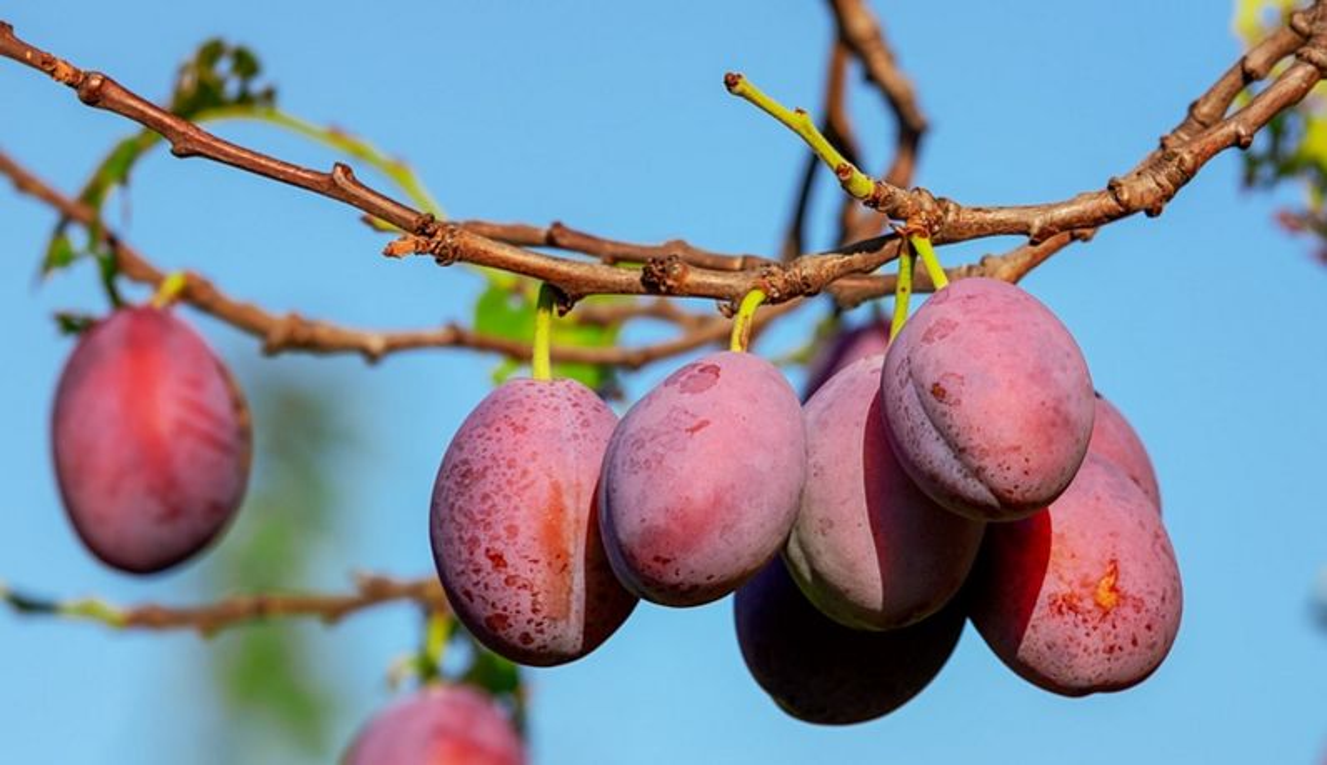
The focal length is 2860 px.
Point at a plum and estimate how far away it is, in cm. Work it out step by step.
Pixel: (527, 524)
Opposite edges: (520, 380), (534, 664)
Span in pixels = √((534 − 520)² + (664 − 380)²) = 284 px
Physical span ≈ 5.3 cm
Depth = focal length × physical span ÷ span in pixels = 2860 × 5.3 ÷ 284 = 53.4 cm
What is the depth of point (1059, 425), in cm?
50.3
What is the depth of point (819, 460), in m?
0.528
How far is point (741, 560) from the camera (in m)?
0.511
